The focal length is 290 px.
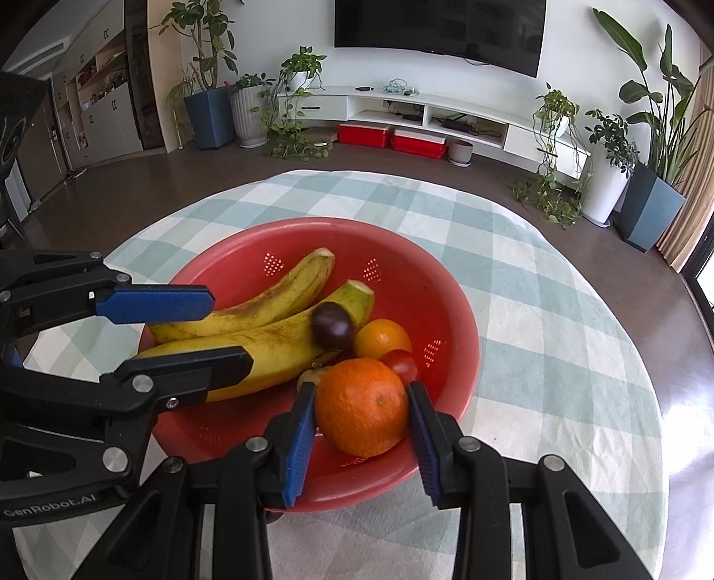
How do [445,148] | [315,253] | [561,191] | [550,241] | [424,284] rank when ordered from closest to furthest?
[424,284], [315,253], [550,241], [561,191], [445,148]

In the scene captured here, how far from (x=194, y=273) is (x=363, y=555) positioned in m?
0.204

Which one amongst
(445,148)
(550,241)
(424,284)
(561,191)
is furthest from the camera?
(445,148)

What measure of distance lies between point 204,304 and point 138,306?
0.034m

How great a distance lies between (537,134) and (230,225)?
5.567ft

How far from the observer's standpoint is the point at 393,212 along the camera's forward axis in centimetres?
33.6

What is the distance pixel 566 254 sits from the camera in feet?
3.697

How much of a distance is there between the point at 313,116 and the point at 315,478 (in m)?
2.044

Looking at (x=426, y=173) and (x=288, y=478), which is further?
(x=426, y=173)

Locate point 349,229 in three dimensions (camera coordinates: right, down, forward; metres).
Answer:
(-0.006, -0.045, 0.214)

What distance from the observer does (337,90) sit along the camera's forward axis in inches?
64.10

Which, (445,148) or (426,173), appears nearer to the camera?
(426,173)

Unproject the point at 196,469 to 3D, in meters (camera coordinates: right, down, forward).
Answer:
(-0.047, 0.051, 0.063)

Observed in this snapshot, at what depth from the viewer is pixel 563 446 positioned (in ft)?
0.469

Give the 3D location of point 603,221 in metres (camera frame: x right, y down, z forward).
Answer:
(1.595, -0.497, 1.359)

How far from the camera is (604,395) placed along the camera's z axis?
0.167 meters

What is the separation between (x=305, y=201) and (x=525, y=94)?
76.41 inches

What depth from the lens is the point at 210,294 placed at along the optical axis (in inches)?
5.12

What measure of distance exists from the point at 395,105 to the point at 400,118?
157 millimetres

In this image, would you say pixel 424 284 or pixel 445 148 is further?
pixel 445 148

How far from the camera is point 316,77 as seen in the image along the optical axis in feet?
5.424

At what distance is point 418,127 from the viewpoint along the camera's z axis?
1585 millimetres

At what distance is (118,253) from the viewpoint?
28.7 cm
